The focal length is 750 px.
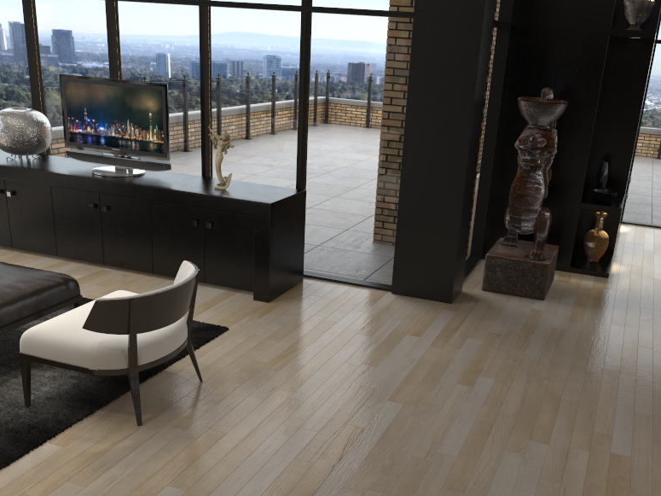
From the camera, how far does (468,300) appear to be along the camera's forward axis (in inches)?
231

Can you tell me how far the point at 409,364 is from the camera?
4598 mm

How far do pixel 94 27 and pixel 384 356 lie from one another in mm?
3825

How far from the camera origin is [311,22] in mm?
5821

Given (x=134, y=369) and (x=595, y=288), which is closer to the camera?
(x=134, y=369)

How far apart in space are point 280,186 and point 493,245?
2.20 metres

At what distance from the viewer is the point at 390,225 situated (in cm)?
593

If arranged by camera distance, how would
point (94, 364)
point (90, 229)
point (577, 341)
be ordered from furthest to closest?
point (90, 229) → point (577, 341) → point (94, 364)

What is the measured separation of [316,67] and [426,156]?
1085mm

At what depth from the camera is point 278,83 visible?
603 centimetres

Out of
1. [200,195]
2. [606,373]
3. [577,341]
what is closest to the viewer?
[606,373]

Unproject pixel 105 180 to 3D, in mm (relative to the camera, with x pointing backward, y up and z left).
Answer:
(-5887, 498, 1699)

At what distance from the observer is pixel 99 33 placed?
6545 mm

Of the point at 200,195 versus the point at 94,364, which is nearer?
the point at 94,364

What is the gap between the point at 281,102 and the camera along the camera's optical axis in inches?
238

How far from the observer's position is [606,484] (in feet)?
11.0

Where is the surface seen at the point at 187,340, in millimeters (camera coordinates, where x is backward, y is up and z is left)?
(-4092, -500, 777)

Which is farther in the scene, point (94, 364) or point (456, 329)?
point (456, 329)

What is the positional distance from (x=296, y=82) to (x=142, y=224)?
5.30ft

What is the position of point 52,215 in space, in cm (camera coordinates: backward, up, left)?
(-628, 25, 224)

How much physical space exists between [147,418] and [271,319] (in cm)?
159

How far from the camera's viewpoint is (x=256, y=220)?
5467mm

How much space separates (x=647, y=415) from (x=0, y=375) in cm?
360
